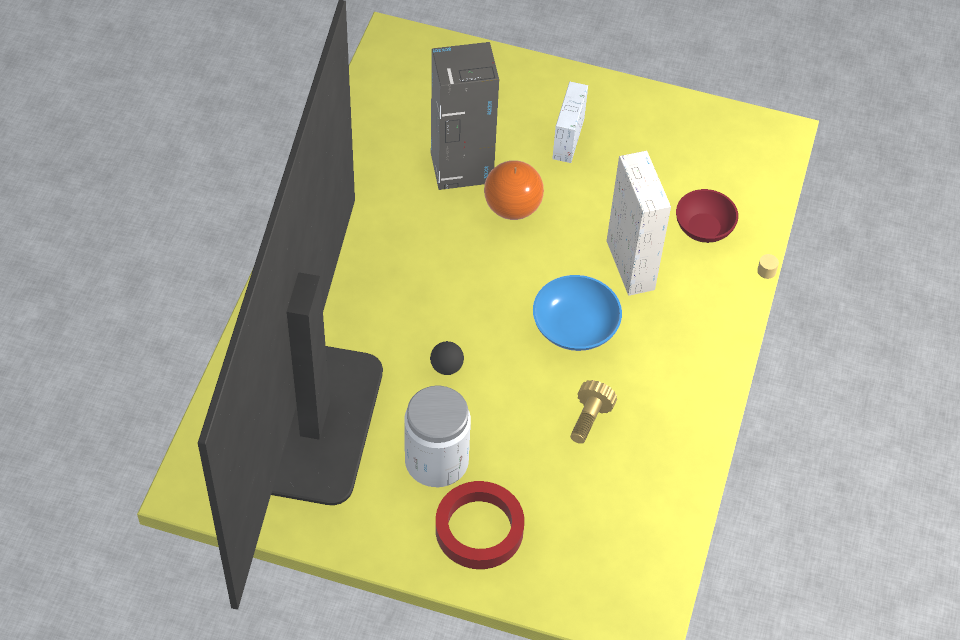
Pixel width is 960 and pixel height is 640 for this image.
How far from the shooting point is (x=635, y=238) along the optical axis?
7.282 ft

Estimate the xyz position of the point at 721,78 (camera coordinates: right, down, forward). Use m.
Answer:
(0.483, -0.483, 3.520)

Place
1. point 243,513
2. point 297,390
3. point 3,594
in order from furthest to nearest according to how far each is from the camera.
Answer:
point 3,594, point 297,390, point 243,513

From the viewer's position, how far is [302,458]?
2148 mm

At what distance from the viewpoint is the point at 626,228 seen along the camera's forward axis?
2.251 metres

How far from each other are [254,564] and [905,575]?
1.074 metres

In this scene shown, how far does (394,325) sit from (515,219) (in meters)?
0.227

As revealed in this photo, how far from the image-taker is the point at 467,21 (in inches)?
141.24

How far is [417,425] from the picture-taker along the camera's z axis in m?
2.051

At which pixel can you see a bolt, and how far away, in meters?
(593,405), 2.176 meters

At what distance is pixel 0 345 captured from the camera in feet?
10.209

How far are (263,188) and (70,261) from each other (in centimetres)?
38.4

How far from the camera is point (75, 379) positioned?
307.6cm

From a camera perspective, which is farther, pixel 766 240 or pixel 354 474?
pixel 766 240

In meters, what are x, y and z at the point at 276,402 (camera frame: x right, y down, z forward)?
(-0.229, 0.093, 1.982)

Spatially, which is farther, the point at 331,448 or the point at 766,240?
the point at 766,240

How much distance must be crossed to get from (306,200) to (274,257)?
0.467 feet

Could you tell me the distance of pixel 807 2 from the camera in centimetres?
364.6
